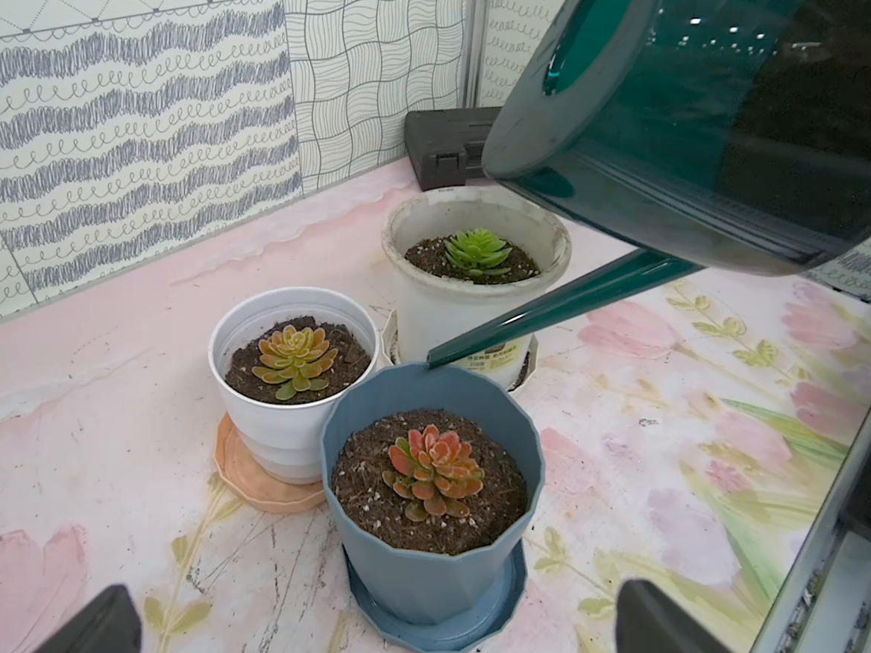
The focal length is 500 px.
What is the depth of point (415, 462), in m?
0.32
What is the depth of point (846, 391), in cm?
50.0
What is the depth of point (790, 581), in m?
0.37
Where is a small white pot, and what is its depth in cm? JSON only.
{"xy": [280, 429], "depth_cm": 35.5}
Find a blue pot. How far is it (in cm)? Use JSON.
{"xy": [419, 585], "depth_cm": 28.2}
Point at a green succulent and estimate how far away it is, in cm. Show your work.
Pixel: (479, 250)
Edges: (446, 252), (509, 252)
Apparent span = 509 − 446 = 63 px
Physical span ≈ 6.0 cm
Distance = focal length × physical span / apparent span = 500 × 6.0 / 63 = 47.6 cm
